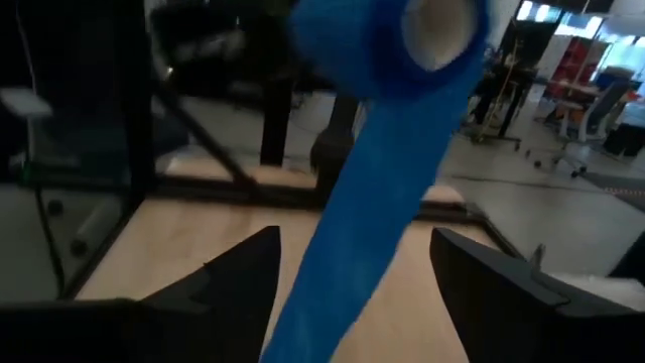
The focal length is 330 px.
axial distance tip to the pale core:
5 mm
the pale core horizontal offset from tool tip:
right by 22 mm
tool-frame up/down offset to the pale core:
up by 66 mm
